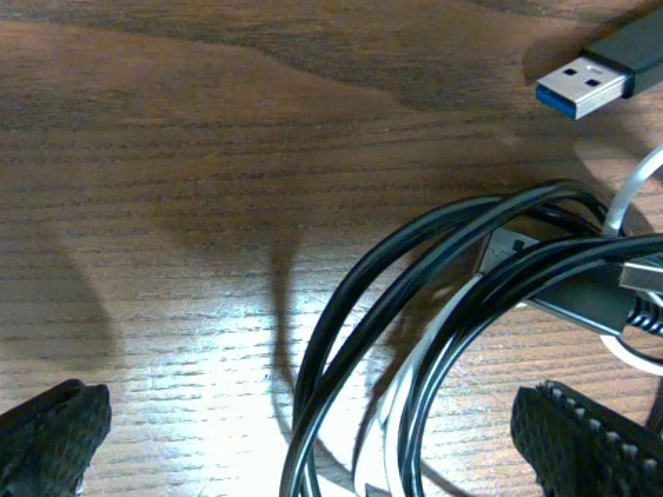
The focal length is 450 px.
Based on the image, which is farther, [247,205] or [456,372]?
[456,372]

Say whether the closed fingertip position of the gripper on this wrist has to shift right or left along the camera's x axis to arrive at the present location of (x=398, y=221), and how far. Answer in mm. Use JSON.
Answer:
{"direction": "right", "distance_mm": 20}

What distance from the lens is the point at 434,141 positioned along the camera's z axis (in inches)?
3.96

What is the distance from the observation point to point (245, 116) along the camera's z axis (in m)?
0.09

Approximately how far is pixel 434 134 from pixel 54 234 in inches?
3.33

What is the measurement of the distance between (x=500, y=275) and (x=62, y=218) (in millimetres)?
92

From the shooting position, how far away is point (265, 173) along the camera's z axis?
0.10m

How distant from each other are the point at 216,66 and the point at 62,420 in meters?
0.07

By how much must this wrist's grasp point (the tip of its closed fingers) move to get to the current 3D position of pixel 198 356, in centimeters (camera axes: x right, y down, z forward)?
(-2.7, -0.8, 1.1)

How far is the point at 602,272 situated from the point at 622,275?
0.043ft

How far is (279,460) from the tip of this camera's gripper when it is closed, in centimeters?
3.4

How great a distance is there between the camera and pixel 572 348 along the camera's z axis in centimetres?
12.4

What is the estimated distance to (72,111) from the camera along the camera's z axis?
0.282 ft

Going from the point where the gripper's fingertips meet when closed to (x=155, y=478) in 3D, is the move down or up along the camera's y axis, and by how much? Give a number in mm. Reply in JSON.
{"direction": "down", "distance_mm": 26}

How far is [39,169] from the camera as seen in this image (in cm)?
8.8

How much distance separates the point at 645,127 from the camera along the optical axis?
108mm

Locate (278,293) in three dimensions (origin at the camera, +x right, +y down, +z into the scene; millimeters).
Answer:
(-13, 10, 105)

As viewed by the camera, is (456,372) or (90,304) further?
(456,372)

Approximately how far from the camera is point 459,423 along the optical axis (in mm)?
125

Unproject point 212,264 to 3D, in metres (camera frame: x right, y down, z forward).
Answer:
(-0.027, 0.004, 0.100)

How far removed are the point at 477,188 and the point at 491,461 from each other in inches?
3.19

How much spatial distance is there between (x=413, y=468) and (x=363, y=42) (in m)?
0.10

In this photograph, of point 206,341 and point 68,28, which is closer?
point 68,28

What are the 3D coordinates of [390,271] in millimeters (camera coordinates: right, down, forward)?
(14, 5, 107)

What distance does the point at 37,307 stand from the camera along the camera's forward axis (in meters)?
0.10
